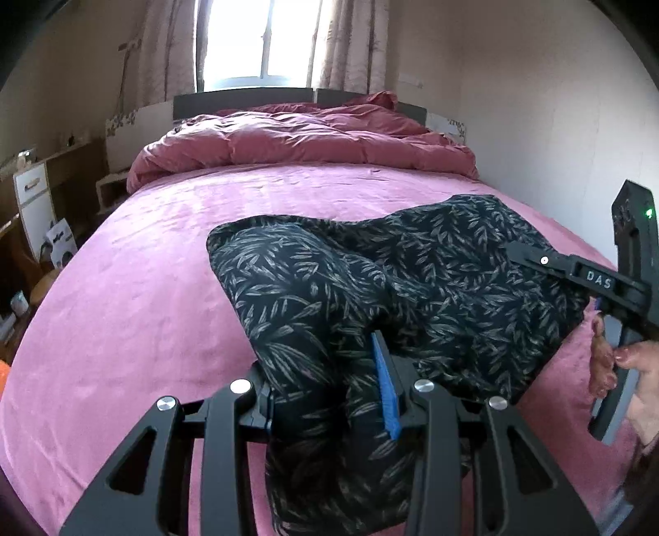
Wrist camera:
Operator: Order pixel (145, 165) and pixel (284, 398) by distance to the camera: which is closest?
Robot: Pixel (284, 398).
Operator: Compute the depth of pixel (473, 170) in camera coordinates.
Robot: Approximately 1.178 metres.
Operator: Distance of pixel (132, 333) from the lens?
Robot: Approximately 0.199 metres.
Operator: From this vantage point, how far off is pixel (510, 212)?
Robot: Approximately 0.207 metres.
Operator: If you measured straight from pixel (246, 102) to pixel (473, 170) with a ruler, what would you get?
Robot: Approximately 1.427 metres.
